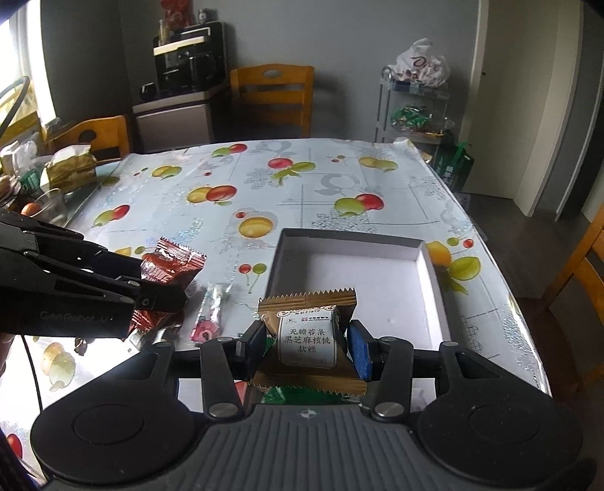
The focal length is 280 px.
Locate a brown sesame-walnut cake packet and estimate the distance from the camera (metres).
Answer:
(308, 337), 0.126 metres

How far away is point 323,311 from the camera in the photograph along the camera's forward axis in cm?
13.4

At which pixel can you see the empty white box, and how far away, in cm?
(431,280), 32.3 cm

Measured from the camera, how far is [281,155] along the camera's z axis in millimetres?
637

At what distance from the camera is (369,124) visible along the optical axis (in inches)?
56.88

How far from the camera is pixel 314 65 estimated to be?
1228mm

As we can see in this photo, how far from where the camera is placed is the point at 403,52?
1129 mm

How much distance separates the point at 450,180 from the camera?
4.775ft

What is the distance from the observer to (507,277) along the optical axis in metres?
1.359

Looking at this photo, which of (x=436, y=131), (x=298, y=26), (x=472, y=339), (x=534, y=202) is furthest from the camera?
(x=534, y=202)

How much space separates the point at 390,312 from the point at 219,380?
28.7 centimetres

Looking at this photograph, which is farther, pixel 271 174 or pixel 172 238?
pixel 271 174

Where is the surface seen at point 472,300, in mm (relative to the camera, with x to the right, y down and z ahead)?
(217, 54, 324)

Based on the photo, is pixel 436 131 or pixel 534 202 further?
pixel 534 202

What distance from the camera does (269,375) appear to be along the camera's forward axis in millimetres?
121

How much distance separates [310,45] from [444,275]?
4.544 feet

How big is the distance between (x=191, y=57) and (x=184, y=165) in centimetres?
90.8

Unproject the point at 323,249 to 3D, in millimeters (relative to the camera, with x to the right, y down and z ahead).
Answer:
(20, -15, 386)

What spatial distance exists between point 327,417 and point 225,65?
160.5cm
